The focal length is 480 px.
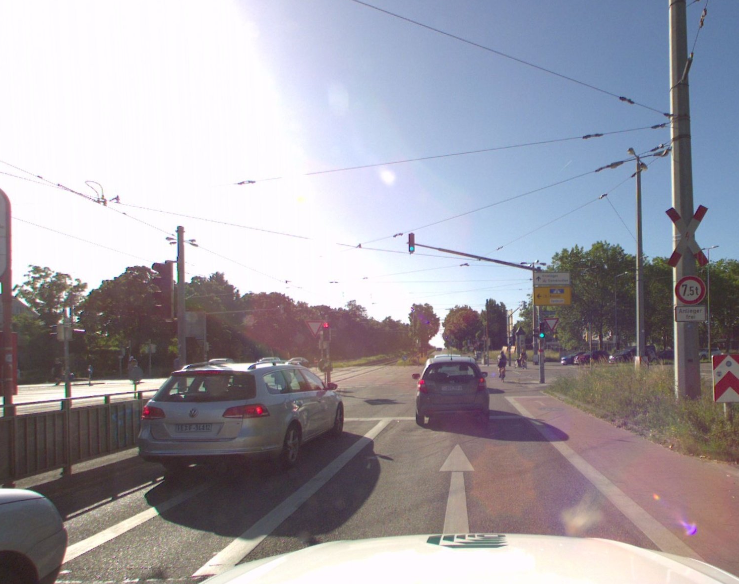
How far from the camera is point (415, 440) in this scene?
8609mm

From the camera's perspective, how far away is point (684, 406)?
25.3 ft

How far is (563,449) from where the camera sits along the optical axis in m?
7.17

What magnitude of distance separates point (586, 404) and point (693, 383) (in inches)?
233

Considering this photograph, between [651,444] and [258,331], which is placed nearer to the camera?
[651,444]

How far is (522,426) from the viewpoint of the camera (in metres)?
9.62

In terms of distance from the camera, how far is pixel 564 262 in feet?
223

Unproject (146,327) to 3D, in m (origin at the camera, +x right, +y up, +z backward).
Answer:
(-26.31, -4.67, -64.92)

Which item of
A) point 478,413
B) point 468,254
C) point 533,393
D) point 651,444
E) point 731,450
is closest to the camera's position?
point 731,450

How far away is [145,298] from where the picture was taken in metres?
65.4

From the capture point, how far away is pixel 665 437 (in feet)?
23.6

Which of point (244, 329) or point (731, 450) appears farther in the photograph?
point (244, 329)

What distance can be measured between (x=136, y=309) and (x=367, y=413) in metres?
58.6

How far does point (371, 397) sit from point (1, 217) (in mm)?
13467

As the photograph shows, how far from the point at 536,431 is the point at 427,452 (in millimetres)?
2779

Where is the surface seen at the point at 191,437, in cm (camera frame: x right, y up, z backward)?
(-211, -179, -626)

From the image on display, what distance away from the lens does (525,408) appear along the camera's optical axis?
12.7 m

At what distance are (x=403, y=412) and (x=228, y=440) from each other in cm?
762

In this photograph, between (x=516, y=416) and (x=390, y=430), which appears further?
(x=516, y=416)

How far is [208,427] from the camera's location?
6.17m

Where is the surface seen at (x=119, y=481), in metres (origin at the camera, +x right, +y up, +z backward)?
(-2.87, -2.24, -6.13)

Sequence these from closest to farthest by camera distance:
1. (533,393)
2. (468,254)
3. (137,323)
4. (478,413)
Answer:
(478,413) → (533,393) → (468,254) → (137,323)

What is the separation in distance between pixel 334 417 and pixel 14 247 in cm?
507
